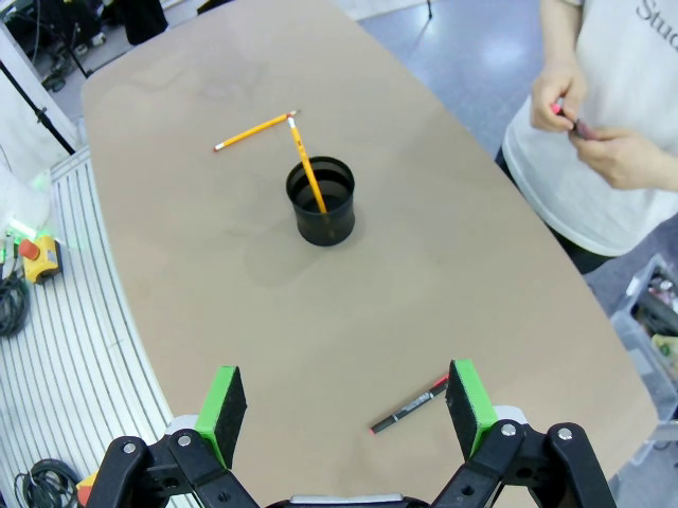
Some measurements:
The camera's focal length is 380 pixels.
**Question:** What's the depth of pixel column 672, row 287 in this frame?
**Answer:** Roughly 113.0 centimeters from the viewpoint.

**Question:** Depth of pixel column 143, row 262 from the viewer?
**Answer:** 53.3 centimeters or so.

**Question:** Depth-wise, which is further back, pixel column 146, row 37 or pixel column 509, row 206?
**Answer:** The farther one is pixel column 146, row 37.

**Question:** Where along the depth axis is pixel column 456, row 276, counting from the camera?
**Answer:** Around 50.8 centimeters.

